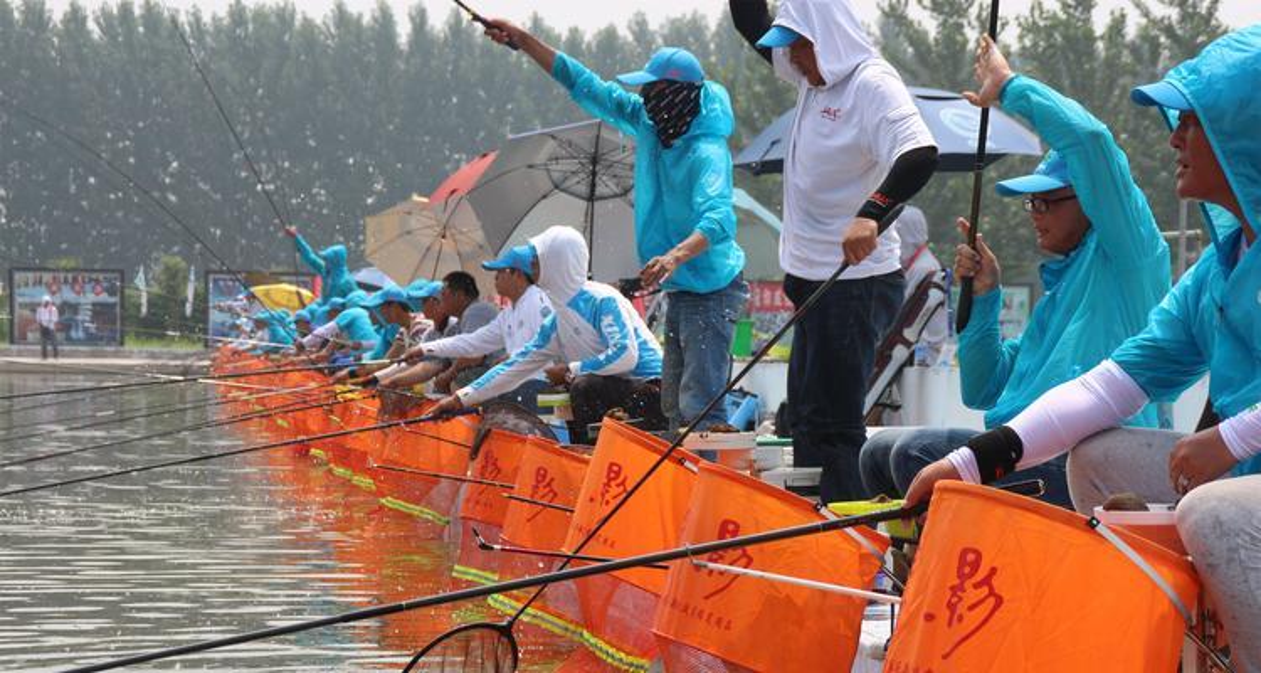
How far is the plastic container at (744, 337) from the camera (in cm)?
3339.2
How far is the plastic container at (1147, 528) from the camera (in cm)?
615.2
